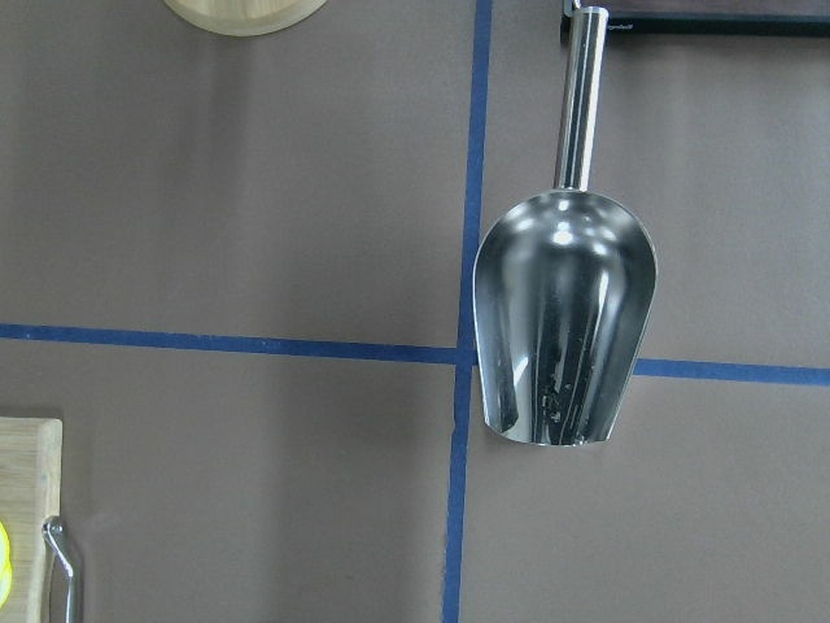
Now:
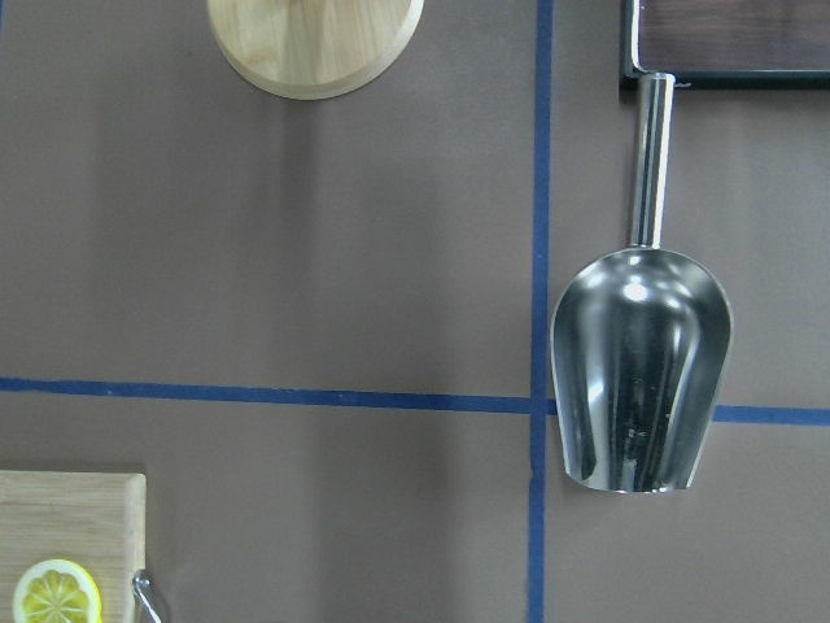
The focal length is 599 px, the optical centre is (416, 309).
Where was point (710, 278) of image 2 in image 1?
[636, 223]
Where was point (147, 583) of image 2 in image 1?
[60, 530]
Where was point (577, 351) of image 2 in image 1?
[501, 297]
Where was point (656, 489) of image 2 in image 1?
[576, 443]
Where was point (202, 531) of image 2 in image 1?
[119, 479]
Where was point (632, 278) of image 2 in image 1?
[560, 223]
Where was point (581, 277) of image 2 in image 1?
[507, 220]
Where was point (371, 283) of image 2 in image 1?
[299, 227]
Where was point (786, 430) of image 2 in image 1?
[716, 387]
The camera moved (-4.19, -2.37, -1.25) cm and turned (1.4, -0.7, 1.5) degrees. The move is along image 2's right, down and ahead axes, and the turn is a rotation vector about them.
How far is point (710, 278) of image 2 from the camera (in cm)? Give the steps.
Match in image 1: (636, 223)
Lens distortion: small
Corrected for the turn = (636, 223) rotated by (-1.4, 0.7, -1.5) degrees = (641, 232)
Parallax in x = 641 - 710 = -69 px
Pixels from centre = 641 - 416 = 225 px
Depth = (focal length * move right - pixels from centre * move ahead) / parallax = (599 * (-4.19) - 225 * (-1.25)) / (-69) = (-2509.81 - (-281.25)) / (-69) = -2228.56 / (-69) = 32.3 cm
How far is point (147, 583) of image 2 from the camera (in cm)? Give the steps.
Match in image 1: (60, 530)
Lens distortion: small
Corrected for the turn = (60, 530) rotated by (-1.4, 0.7, -1.5) degrees = (73, 554)
Parallax in x = 73 - 147 = -74 px
Pixels from centre = 73 - 416 = -343 px
Depth = (focal length * move right - pixels from centre * move ahead) / parallax = (599 * (-4.19) - (-343) * (-1.25)) / (-74) = (-2509.81 - 428.75) / (-74) = -2938.56 / (-74) = 39.7 cm
